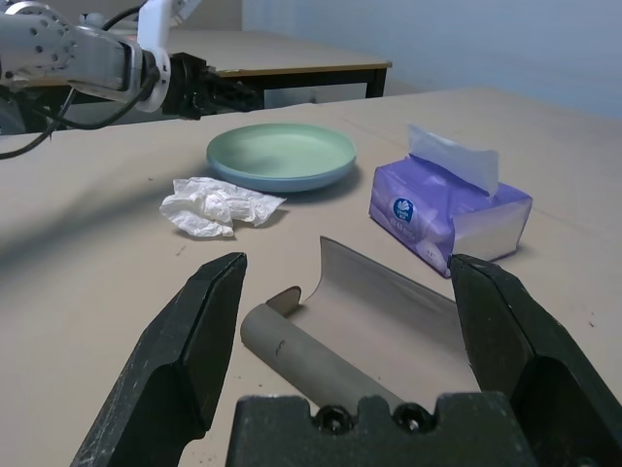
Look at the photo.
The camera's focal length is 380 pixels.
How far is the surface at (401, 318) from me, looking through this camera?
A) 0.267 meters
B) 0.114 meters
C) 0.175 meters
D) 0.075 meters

A

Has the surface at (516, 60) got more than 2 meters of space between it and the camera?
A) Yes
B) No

B

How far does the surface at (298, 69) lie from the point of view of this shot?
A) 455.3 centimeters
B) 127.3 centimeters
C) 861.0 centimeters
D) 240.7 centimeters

B

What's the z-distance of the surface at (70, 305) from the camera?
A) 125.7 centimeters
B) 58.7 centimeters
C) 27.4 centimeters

C

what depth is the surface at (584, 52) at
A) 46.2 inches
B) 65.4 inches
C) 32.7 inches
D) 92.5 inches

A

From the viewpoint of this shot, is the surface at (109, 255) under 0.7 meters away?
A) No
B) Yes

B

